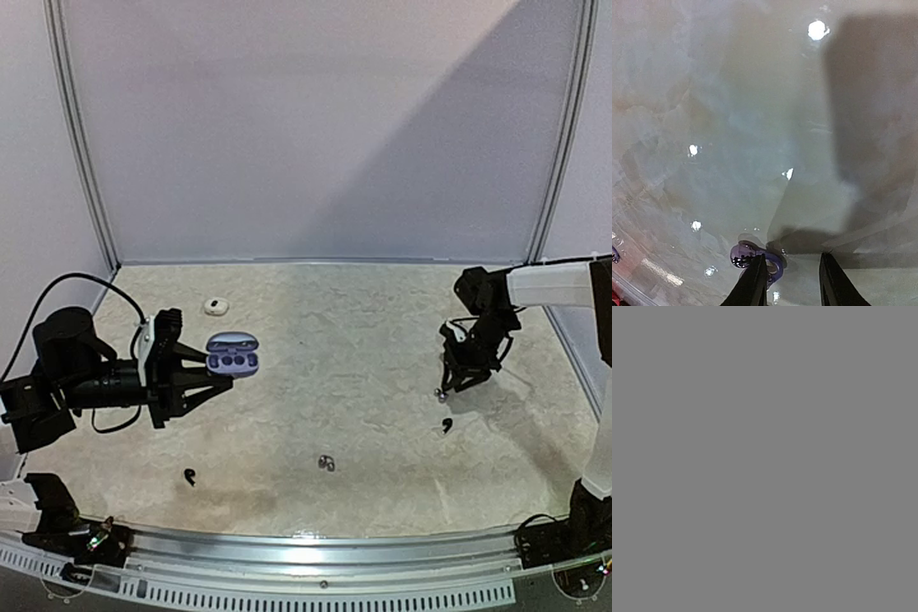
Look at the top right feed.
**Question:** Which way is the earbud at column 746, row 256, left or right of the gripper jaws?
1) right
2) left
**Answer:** 2

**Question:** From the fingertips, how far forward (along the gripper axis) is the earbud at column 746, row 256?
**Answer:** 8 millimetres.

